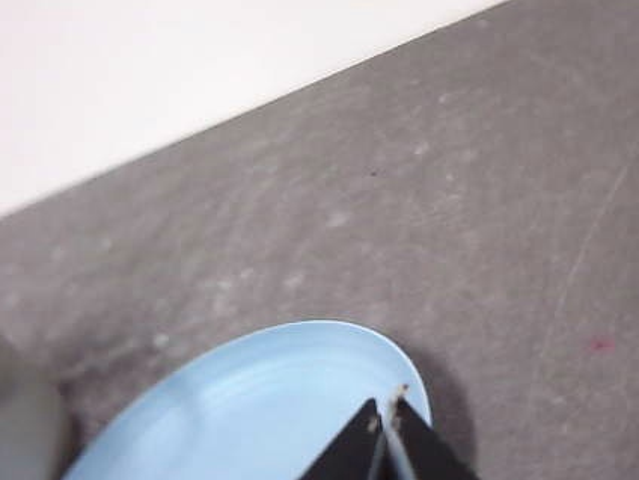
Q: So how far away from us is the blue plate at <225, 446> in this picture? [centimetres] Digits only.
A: 33.7
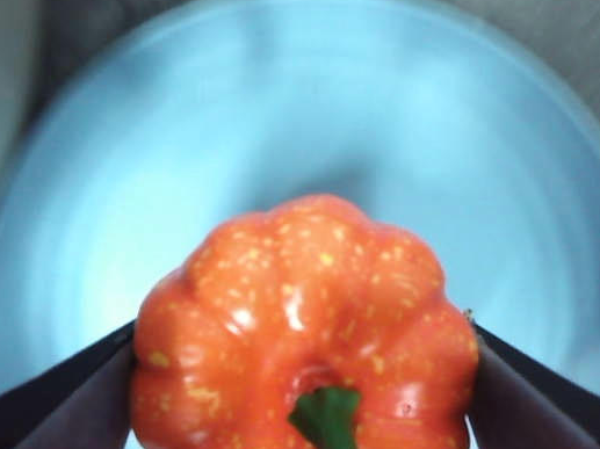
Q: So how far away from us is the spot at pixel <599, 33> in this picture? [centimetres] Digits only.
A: 18.3
